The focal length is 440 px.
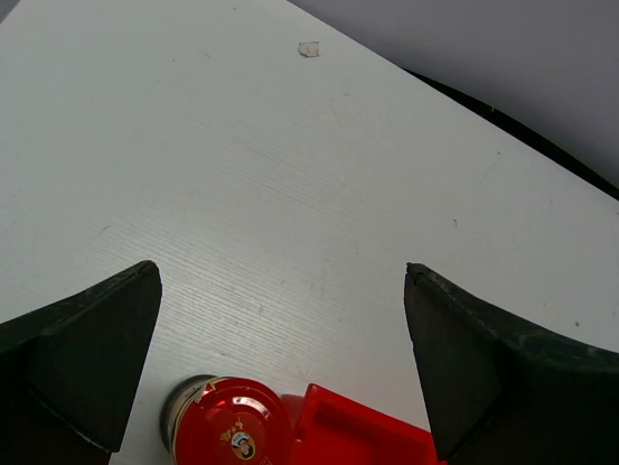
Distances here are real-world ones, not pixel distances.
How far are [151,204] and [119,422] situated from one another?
0.301 meters

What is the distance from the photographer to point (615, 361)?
0.070 meters

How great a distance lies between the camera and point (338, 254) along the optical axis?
452 mm

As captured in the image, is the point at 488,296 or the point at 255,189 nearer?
the point at 255,189

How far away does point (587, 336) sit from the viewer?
1.843 feet

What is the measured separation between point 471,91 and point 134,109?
0.448 meters

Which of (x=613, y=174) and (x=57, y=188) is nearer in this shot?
(x=57, y=188)

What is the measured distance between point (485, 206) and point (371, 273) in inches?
7.59

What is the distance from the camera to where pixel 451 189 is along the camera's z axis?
1.756 feet

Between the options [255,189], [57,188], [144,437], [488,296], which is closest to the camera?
[144,437]

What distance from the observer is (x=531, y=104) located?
604mm

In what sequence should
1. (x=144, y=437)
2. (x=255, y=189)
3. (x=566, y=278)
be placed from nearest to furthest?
(x=144, y=437) → (x=255, y=189) → (x=566, y=278)

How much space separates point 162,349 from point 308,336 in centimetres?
13.2

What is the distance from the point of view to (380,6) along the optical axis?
1.701 feet

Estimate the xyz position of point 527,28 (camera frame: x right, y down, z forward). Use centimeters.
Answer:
(25.0, -23.3, 50.1)

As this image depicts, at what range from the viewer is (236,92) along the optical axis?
45.9 cm

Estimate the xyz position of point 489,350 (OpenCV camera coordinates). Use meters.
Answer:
(0.033, 0.022, 0.083)

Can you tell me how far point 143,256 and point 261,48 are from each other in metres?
0.266

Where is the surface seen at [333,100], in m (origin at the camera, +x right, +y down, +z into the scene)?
(0.027, -0.153, 0.505)

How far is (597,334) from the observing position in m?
0.563

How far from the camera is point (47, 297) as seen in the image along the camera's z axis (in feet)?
1.120

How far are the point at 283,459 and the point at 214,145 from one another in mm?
294

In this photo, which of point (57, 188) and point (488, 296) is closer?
point (57, 188)
